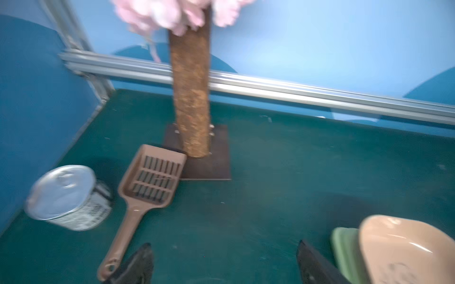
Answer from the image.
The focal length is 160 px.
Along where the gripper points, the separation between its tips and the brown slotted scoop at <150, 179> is 170mm.
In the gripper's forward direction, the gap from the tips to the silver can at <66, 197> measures 101mm.
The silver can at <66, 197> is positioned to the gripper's left.
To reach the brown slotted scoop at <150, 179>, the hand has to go left.
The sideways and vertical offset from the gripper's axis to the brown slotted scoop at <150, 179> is 132mm to the left and 80mm down.
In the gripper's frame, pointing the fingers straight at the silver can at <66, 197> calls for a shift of 209mm to the left and 55mm down.
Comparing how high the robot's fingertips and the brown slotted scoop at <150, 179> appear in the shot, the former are lower.
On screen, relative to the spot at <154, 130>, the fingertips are lower.
